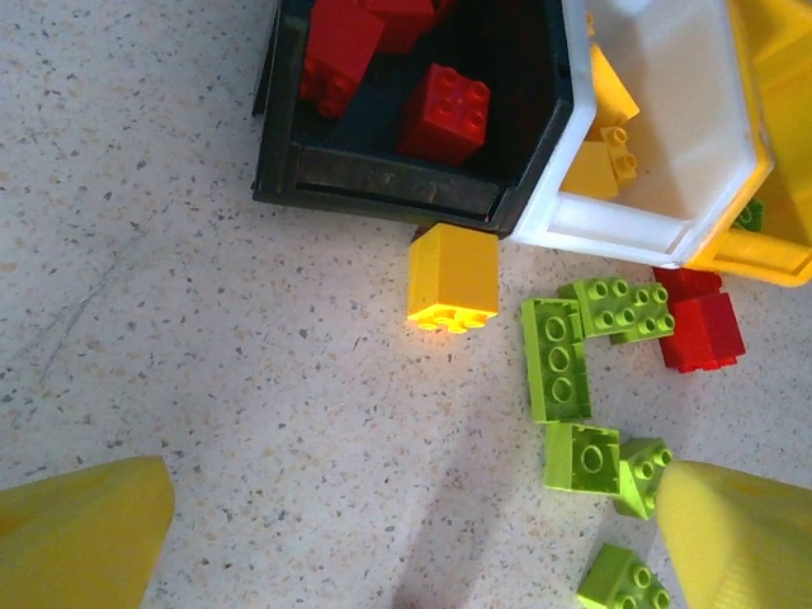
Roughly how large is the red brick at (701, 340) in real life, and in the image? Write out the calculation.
Physical size: about 4.2 cm
Opposite edges: (693, 298), (707, 369)
Size in pixels = sqrt((707 - 693)^2 + (369 - 298)^2) = 72 px
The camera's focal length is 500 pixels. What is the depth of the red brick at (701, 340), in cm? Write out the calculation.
Depth = focal length * physical size / size in pixels = 500 * 4.2 / 72 = 29.2 cm
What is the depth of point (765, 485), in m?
0.078
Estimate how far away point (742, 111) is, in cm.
25.6
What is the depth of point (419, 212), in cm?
21.6
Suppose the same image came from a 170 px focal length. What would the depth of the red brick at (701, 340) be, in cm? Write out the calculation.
Depth = focal length * physical size / size in pixels = 170 * 4.2 / 72 = 9.9 cm
